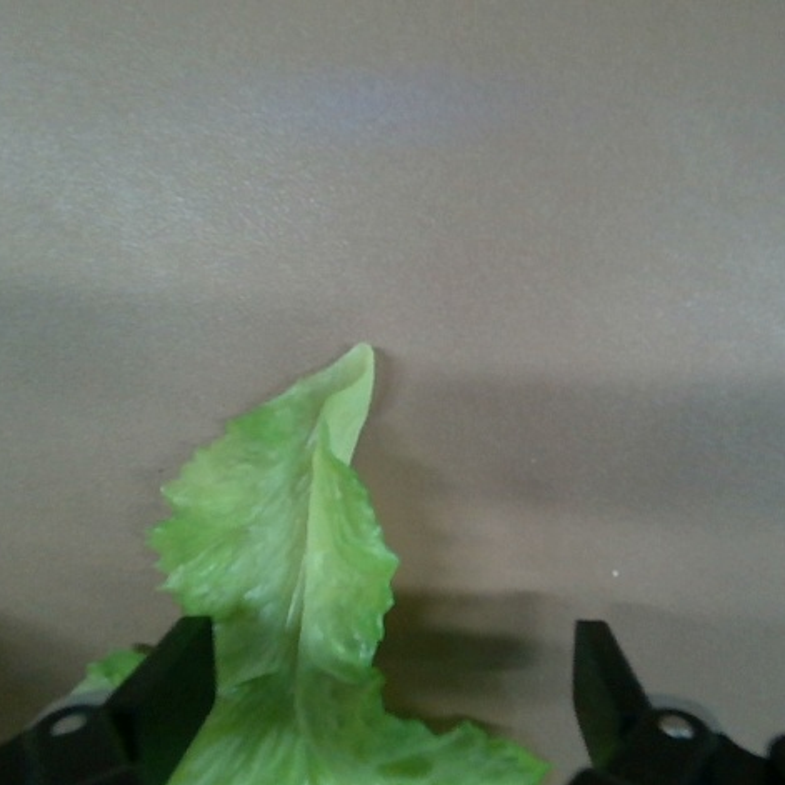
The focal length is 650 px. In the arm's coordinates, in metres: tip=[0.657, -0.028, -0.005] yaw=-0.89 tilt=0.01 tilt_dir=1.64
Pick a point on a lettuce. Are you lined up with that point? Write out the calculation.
Lettuce: pixel (269, 545)
Spot straight below the gripper: (400, 637)
Error right in the picture ≈ -0.029 m
Error up in the picture ≈ 0.028 m
Picture right, in the arm's axes = (cos(yaw), sin(yaw)) = (cos(-0.89), sin(-0.89)) = (0.629, -0.777)
Picture up, in the arm's axes = (-sin(yaw), cos(yaw)) = (0.777, 0.629)
Move = error right × picture right + error up × picture up = -0.029 × (0.629, -0.777) + 0.028 × (0.777, 0.629) = (0.004, 0.040) m
New position = tip + move = (0.657, -0.028) + (0.004, 0.040) = (0.661, 0.012) m
Length of the move = √(0.004² + 0.040²) = 0.040 m
Lined up (within 0.02 m)? 0.040 ≥ 0.02, so no
